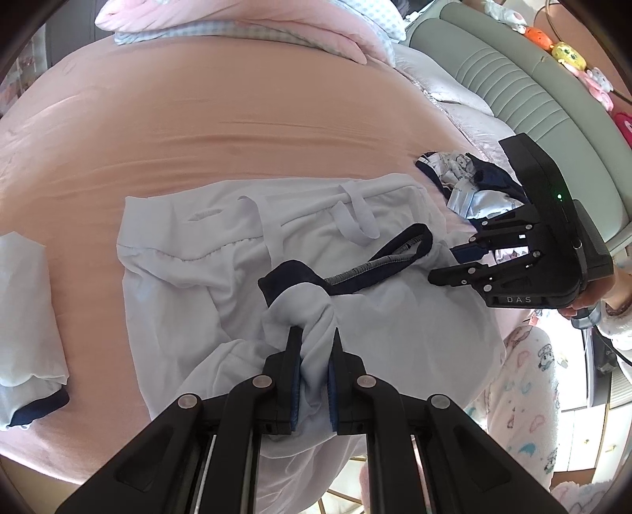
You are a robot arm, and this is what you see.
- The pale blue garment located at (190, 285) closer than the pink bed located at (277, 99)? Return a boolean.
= true
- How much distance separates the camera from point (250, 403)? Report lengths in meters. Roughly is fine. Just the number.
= 0.07
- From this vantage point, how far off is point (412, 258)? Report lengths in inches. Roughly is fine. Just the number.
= 8
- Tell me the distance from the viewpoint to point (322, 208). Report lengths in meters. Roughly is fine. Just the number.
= 0.22
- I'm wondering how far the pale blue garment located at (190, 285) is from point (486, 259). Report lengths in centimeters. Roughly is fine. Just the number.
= 37
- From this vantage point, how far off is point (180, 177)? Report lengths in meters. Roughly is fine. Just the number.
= 0.20
